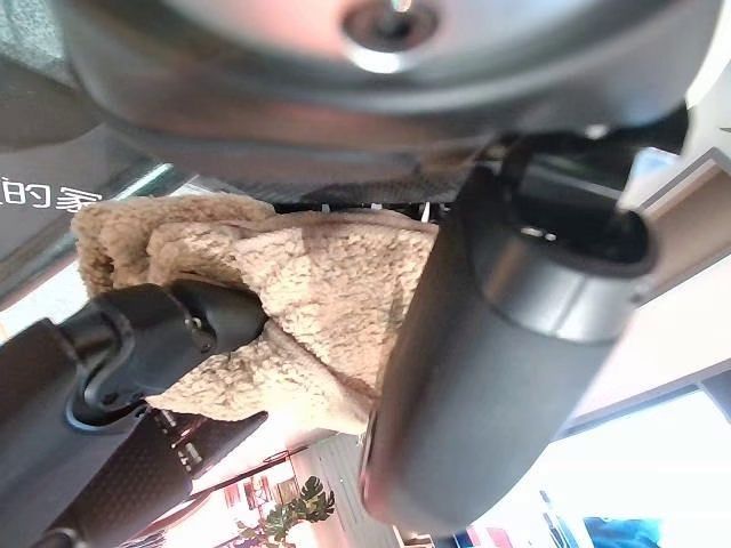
(1) Say whether pixel 299,365 is located less than 6.4 cm from the camera that shot this.
Solution: No
(2) How far does the camera sit from pixel 234,255 (centimeters)? Roughly is fine. Number only.
Solution: 9
(3) If I'm looking through this camera, how far away is pixel 272,373 (centimeters)? Roughly is fine. Number only.
Solution: 10
(4) How far back from the lens is pixel 149,321 (centimeters)? Roughly is fine. Number only.
Solution: 9
(5) Estimate depth: pixel 462,497. Measure in centimeters. Roughly is fine. Number only.
Solution: 7
